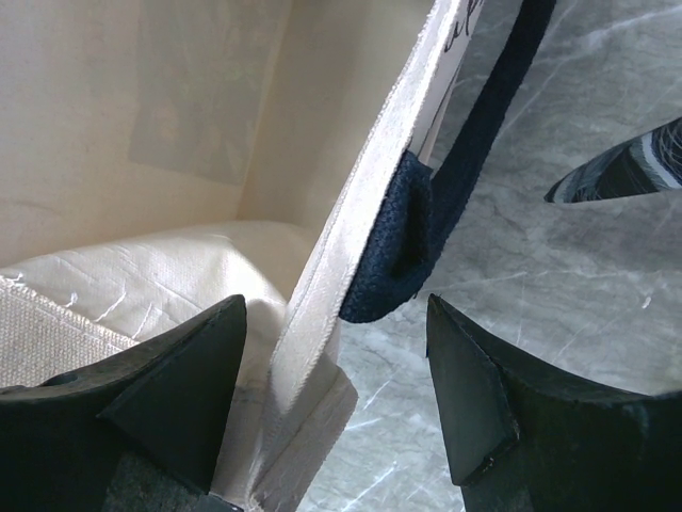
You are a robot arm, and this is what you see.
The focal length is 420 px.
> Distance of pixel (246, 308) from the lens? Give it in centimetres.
15.2
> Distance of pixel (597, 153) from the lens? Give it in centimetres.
29.2
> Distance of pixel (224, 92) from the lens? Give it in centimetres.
27.8
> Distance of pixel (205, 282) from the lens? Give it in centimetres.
14.7
